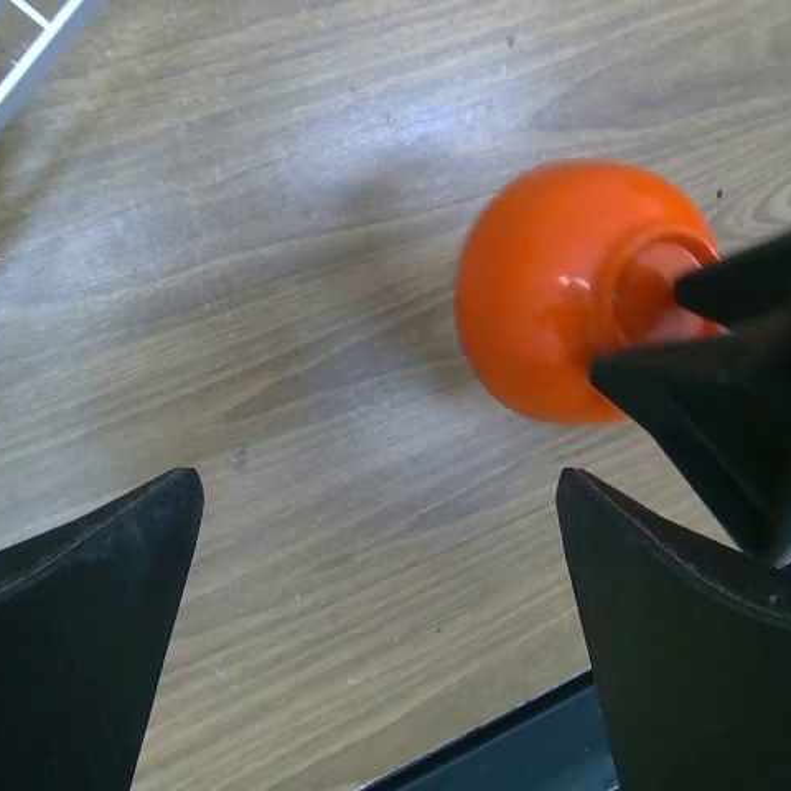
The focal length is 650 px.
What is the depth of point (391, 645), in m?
0.277
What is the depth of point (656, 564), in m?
0.093
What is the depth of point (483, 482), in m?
0.277
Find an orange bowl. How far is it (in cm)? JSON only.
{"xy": [566, 290], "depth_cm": 21.6}
